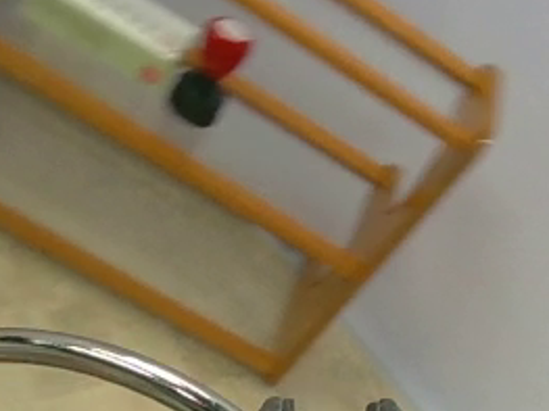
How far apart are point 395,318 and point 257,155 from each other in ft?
0.781

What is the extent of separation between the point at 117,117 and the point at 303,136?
0.553 feet

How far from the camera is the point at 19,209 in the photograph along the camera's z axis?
27.66 inches

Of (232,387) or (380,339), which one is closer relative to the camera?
(232,387)

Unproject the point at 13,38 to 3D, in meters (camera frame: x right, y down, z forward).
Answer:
(-0.182, -0.115, 0.612)

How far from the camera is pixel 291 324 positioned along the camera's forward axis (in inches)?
27.96

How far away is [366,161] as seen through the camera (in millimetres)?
704

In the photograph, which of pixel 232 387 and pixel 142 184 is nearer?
pixel 232 387

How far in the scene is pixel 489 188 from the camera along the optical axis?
704 mm

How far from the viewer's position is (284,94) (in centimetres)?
79.4

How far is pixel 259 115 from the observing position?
694 mm

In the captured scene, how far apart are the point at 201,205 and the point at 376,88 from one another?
33.2 centimetres

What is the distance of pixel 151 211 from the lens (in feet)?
2.547

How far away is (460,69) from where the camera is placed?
1.941 ft

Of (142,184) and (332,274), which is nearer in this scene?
(332,274)

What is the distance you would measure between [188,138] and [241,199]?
0.067 metres

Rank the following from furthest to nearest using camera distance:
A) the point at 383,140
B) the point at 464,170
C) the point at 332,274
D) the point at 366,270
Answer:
the point at 383,140 → the point at 332,274 → the point at 366,270 → the point at 464,170

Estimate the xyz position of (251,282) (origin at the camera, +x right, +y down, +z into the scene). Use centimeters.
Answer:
(-2.1, 7.3, 77.5)

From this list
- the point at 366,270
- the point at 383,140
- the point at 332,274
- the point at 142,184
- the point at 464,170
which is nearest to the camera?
the point at 464,170

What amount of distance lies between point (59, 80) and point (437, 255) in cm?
36.0

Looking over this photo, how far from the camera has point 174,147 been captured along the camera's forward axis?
0.600 meters

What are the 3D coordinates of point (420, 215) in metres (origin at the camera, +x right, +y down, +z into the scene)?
(0.099, 0.007, 0.557)

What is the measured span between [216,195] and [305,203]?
0.290ft
